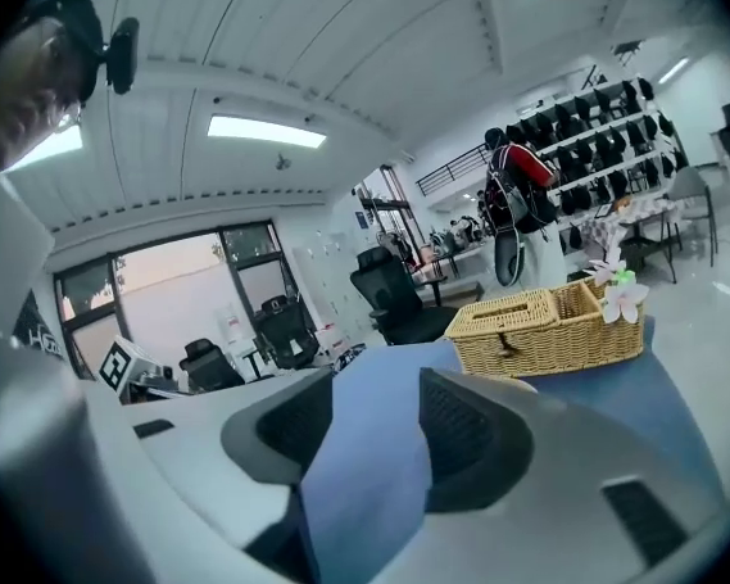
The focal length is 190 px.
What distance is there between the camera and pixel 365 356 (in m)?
0.652

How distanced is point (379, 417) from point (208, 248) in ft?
11.375

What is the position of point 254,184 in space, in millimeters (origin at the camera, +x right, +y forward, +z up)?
(-1740, 2532, 1637)

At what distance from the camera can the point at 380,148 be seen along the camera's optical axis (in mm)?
2752

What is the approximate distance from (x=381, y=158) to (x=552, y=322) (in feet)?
11.692

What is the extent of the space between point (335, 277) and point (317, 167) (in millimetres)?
1915

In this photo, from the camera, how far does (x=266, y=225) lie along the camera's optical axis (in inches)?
129.53

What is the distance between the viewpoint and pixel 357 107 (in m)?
1.799

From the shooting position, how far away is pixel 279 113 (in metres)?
1.488

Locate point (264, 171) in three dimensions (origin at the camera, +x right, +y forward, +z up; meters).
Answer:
(-1.495, 2.366, 1.734)

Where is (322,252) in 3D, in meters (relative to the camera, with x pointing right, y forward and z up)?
(-0.705, 3.124, 0.653)

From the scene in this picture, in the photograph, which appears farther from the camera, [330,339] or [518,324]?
[330,339]

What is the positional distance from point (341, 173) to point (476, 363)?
3984mm

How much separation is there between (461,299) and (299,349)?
2.232m

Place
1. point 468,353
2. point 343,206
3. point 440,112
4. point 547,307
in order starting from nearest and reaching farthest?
point 547,307
point 468,353
point 440,112
point 343,206

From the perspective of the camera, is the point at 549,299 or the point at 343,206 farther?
the point at 343,206

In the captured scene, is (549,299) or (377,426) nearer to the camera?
(549,299)

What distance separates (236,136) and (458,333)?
7.002 feet

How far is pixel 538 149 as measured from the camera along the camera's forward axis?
127.1 centimetres

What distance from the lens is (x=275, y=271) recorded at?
10.909 ft

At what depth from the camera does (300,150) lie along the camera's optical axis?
2266 mm

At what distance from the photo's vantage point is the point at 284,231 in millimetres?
3252

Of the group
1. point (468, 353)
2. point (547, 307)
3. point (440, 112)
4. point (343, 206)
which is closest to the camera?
point (547, 307)
